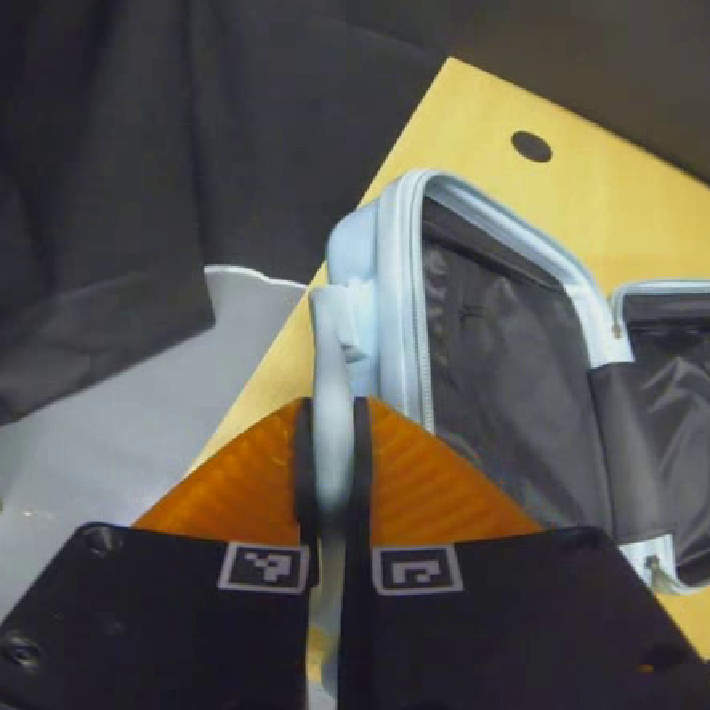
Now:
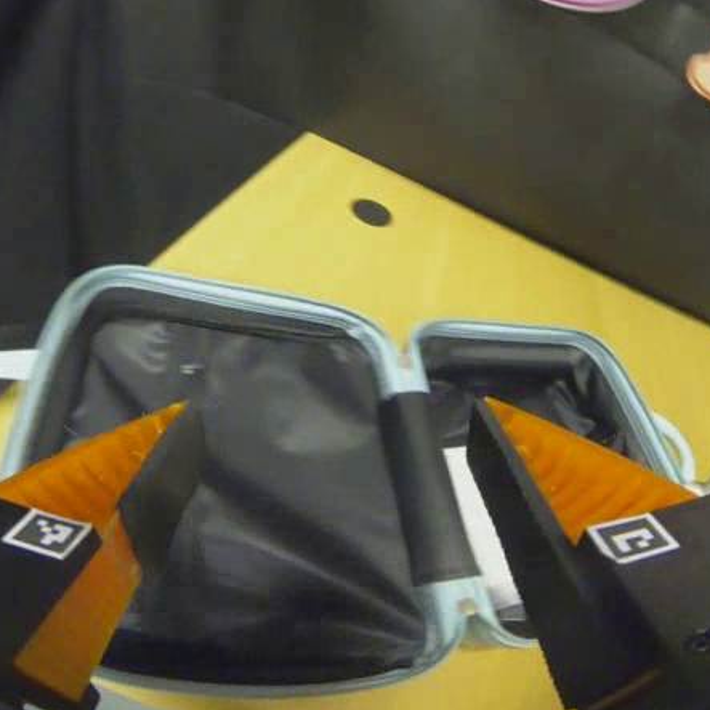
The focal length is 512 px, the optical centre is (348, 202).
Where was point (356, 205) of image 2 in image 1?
[516, 139]
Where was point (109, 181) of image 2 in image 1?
[236, 121]
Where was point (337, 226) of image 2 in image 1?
[504, 163]
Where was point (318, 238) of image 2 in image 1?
[490, 176]
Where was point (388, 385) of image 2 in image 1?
[597, 353]
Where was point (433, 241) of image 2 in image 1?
[592, 175]
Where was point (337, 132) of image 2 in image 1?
[480, 56]
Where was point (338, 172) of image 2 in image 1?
[491, 101]
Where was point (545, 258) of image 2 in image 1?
[689, 190]
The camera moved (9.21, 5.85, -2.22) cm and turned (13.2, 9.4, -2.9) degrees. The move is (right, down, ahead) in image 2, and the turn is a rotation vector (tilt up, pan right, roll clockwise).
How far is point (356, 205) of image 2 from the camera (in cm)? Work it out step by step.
Same point in image 1: (516, 139)
Lens distortion: too large to triangulate
Estimated depth ≈ 63.1 cm
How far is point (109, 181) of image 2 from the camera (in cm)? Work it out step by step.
Same point in image 1: (236, 121)
Lens distortion: too large to triangulate
Estimated depth ≈ 76.8 cm
